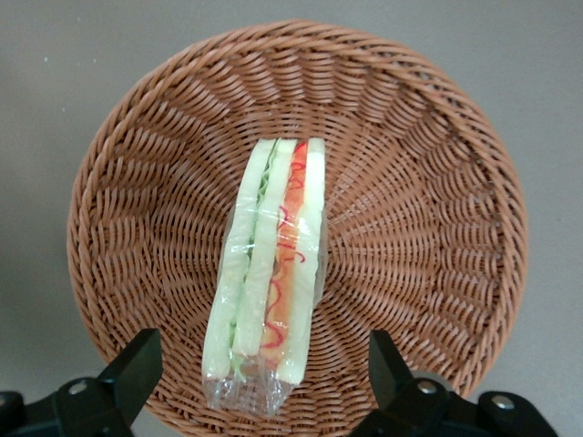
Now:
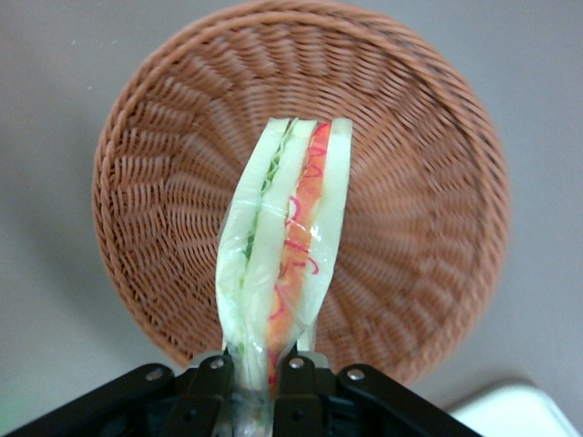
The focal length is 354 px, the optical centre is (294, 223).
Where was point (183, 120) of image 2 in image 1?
[174, 148]
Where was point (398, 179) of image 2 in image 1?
[405, 211]
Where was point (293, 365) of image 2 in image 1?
on the gripper
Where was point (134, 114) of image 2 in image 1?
[122, 141]
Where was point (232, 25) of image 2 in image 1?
[239, 48]
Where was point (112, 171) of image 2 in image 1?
[93, 205]
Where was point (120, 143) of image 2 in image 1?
[104, 173]
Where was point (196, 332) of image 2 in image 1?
[186, 384]
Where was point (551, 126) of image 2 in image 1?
[548, 158]
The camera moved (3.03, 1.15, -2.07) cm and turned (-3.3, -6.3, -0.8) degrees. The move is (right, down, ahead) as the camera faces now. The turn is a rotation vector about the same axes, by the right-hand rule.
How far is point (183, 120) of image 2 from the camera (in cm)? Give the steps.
In image 1: (174, 148)
Lens distortion: small
Corrected for the turn = (174, 148) rotated by (3.3, 6.3, 0.8) degrees = (216, 128)
Disparity in x = 216 - 183 = 33 px
Pixels from centre = 216 - 294 = -78 px
Depth = (focal length × move right - pixels from centre × move ahead) / disparity = (354 × 3.03 - (-78) × (-2.07)) / 33 = (1072.62 - 161.46) / 33 = 911.16 / 33 = 27.6 cm
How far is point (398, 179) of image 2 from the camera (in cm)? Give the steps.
In image 1: (405, 211)
Lens distortion: small
Corrected for the turn = (405, 211) rotated by (3.3, 6.3, 0.8) degrees = (450, 191)
Disparity in x = 450 - 398 = 52 px
Pixels from centre = 450 - 294 = 156 px
Depth = (focal length × move right - pixels from centre × move ahead) / disparity = (354 × 3.03 - 156 × (-2.07)) / 52 = (1072.62 - (-322.92)) / 52 = 1395.54 / 52 = 26.8 cm
